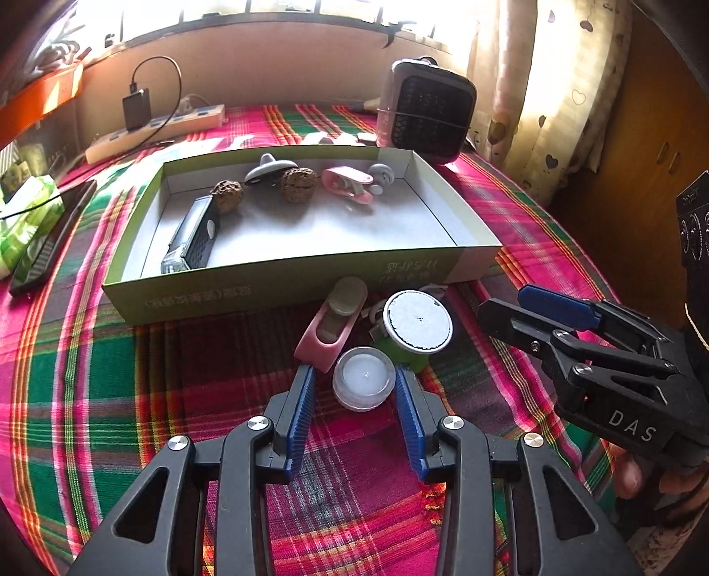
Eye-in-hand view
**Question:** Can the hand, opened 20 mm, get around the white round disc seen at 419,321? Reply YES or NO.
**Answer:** NO

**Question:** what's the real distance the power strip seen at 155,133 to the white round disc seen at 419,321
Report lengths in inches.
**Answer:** 17.6 in

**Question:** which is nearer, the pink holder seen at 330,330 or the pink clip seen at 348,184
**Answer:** The pink holder

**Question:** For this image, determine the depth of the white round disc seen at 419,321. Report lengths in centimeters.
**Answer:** 12.1 cm

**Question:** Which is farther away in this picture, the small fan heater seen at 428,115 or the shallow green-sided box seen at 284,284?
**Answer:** The small fan heater

